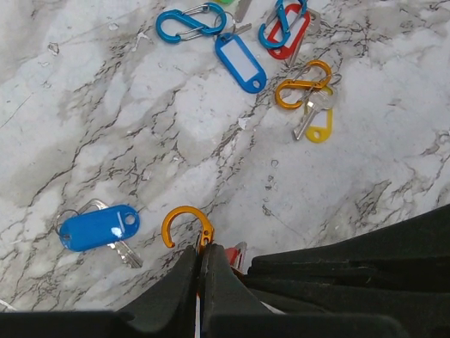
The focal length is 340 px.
The physical length of the blue-framed tag at column 236, row 56 comes to roughly 4.9 centimeters.
Depth comparison of the blue-framed tag at column 236, row 56 and the orange clip at column 208, row 232: the farther is the blue-framed tag.
The red tag at column 282, row 53 appears at a camera distance of 25.3 centimeters.
The camera sees the blue clip at column 180, row 16 at a depth of 23.3 centimeters.
